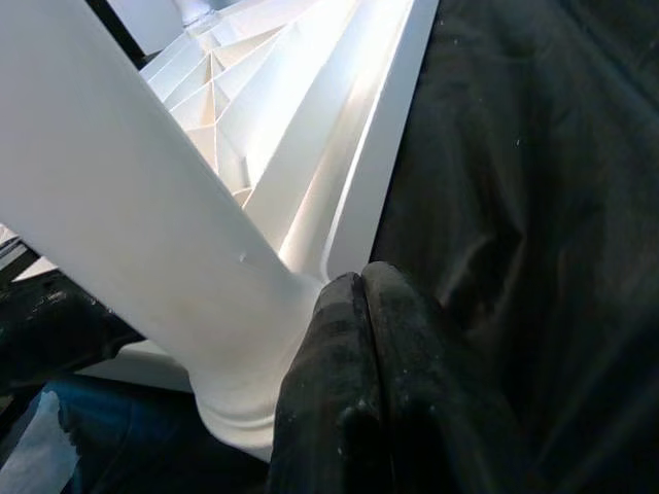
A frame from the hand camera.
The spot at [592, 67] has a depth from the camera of 8.5 in.
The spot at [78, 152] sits 2.7 in from the camera.
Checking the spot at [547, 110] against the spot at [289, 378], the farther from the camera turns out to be the spot at [547, 110].
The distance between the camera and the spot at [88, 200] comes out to 2.8 in.
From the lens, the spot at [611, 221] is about 6.1 in away.
